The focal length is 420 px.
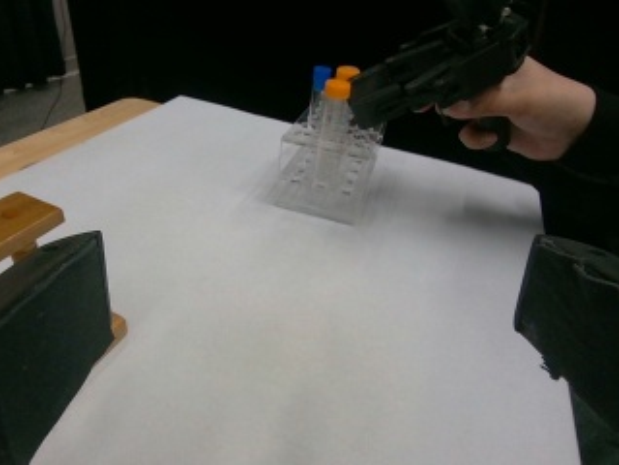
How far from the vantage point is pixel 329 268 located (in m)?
0.346

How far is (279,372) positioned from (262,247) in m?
0.124

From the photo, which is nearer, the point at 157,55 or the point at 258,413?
the point at 258,413

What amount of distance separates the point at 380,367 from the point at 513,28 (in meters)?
0.255

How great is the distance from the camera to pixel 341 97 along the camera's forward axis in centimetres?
35.5

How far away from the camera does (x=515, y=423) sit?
25.6cm

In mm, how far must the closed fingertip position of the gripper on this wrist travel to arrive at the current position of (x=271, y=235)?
259

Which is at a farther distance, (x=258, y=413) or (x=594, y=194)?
(x=594, y=194)

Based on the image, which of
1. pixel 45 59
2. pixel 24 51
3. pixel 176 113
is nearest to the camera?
pixel 176 113

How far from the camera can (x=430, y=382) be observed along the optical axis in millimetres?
270

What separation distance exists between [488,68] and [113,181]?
34.5 cm

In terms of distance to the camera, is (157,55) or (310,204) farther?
(157,55)

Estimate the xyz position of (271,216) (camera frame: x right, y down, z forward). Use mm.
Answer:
(-36, -15, 396)

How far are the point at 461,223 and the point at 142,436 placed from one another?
0.342 metres

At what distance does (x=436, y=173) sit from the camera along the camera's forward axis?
515mm

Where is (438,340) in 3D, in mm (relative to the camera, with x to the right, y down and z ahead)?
(88, 75, 300)

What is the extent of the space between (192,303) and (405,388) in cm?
15.1

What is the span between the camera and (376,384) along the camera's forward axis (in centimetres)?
26.2

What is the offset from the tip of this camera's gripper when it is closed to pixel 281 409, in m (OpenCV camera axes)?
(-0.016, 0.093, 0.124)

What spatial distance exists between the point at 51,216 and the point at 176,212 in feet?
0.544

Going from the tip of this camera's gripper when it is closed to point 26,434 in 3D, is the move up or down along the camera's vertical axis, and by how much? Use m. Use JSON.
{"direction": "down", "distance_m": 0.024}

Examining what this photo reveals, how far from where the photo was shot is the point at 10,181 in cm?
38.0

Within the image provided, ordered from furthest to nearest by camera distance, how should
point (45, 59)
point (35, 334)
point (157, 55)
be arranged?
point (45, 59), point (157, 55), point (35, 334)

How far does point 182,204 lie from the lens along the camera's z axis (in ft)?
1.281

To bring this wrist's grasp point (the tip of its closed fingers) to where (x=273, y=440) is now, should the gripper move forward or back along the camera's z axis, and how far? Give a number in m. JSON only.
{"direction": "forward", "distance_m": 0.108}

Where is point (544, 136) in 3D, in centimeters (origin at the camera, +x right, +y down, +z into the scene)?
(19.7, -8.1, 37.1)

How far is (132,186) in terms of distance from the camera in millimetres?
403
